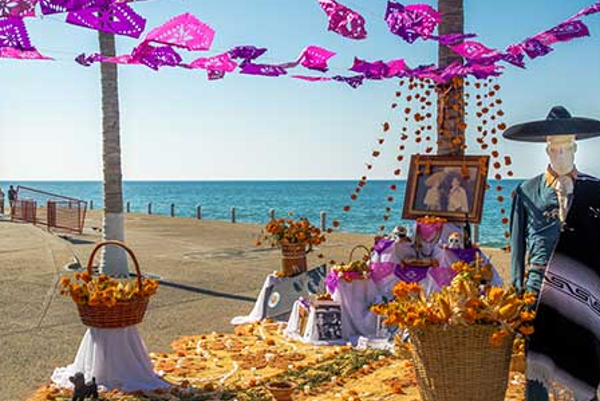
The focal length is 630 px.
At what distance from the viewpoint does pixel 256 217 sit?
73.0 meters

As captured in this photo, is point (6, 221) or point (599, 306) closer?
point (599, 306)

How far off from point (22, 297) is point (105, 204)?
2520 millimetres

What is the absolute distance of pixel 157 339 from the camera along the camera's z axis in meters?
8.12

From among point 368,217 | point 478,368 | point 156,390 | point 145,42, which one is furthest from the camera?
point 368,217

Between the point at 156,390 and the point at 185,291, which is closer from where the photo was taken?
the point at 156,390

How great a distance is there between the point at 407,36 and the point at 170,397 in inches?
209

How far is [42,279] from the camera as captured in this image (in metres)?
12.2

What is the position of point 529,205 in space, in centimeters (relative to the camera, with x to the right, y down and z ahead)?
(161, 4, 438)

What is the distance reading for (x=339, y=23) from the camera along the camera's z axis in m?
8.00

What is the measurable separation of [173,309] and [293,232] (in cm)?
230

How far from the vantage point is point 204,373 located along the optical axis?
673 centimetres

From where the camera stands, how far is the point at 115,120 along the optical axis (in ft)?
40.2

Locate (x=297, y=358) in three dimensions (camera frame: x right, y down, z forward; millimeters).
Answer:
(-23, 1846, 7335)

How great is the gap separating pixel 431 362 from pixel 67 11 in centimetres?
461

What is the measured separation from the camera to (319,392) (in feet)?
20.0

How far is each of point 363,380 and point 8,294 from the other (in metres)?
7.05

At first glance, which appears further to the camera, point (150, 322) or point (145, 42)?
point (150, 322)

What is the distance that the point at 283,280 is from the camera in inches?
370

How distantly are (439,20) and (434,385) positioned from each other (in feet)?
19.6

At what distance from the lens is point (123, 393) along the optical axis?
592 cm

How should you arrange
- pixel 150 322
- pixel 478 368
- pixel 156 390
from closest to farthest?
1. pixel 478 368
2. pixel 156 390
3. pixel 150 322

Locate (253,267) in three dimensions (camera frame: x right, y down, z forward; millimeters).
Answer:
(-1075, 1561, 14621)
